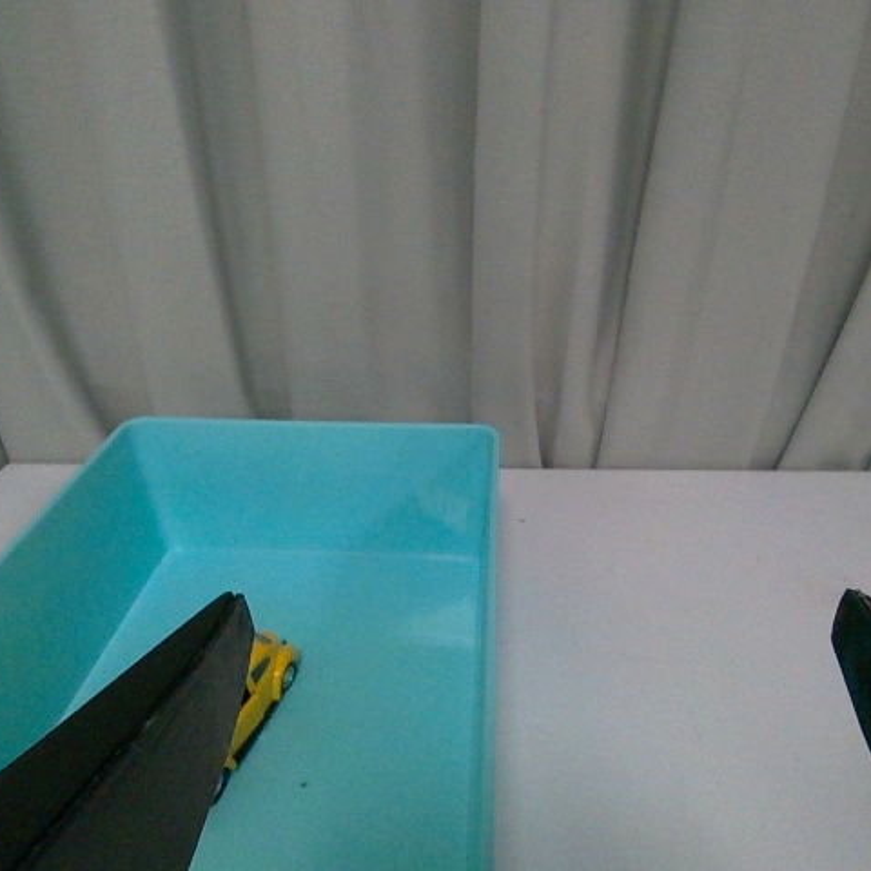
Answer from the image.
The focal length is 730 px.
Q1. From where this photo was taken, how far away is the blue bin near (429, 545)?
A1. The depth is 19.1 inches.

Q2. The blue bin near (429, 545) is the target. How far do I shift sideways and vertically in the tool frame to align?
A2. Shift 1.3 inches to the left and 9.1 inches down.

